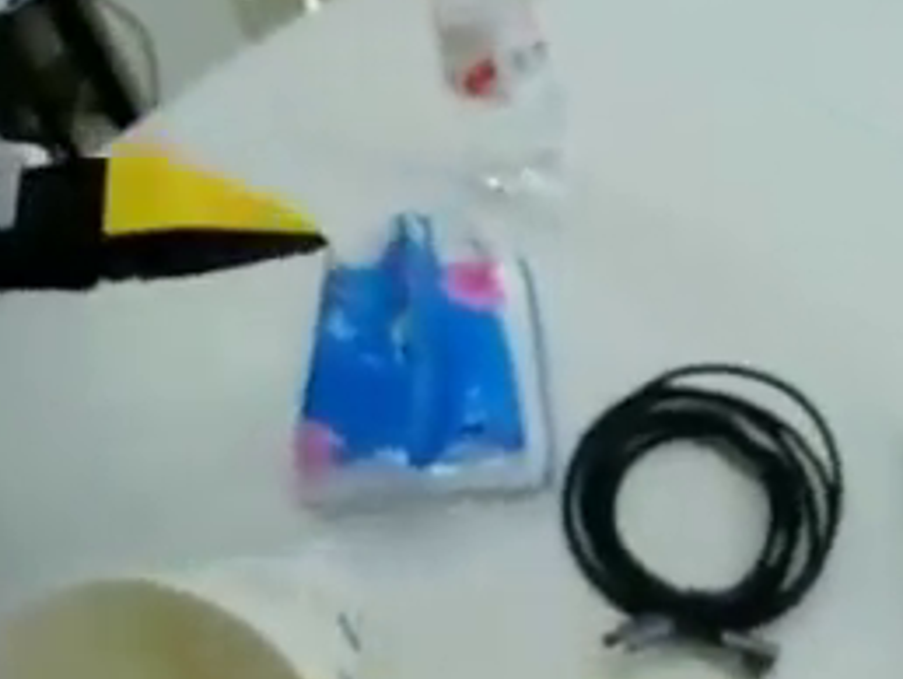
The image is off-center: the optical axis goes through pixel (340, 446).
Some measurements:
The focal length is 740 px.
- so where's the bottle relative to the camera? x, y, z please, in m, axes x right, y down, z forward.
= [0.068, -0.175, 0.317]
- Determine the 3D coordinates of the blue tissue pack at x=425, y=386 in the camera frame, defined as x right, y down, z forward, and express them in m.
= [0.029, -0.014, 0.293]
